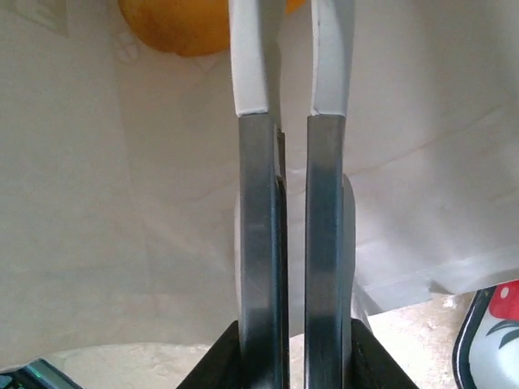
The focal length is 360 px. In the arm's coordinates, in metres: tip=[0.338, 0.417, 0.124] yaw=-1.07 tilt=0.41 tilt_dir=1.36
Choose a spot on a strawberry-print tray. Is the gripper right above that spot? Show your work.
Strawberry-print tray: at (515, 373)
Where the gripper would land: (360, 232)
Error right in the picture ≈ 0.083 m
Error up in the picture ≈ -0.071 m
Picture right, in the arm's axes = (cos(yaw), sin(yaw)) = (cos(-1.07), sin(-1.07)) = (0.480, -0.877)
Picture up, in the arm's axes = (-sin(yaw), cos(yaw)) = (0.877, 0.480)
Move = error right * picture right + error up * picture up = 0.083 * (0.480, -0.877) + (-0.071) * (0.877, 0.480) = (-0.022, -0.107) m
Target = tip + move = (0.338, 0.417) + (-0.022, -0.107) = (0.316, 0.310) m
Length of the move = sqrt((-0.022)^2 + (-0.107)^2) = 0.109 m
Lined up (within 0.02 m)? 0.109 >= 0.02, so no
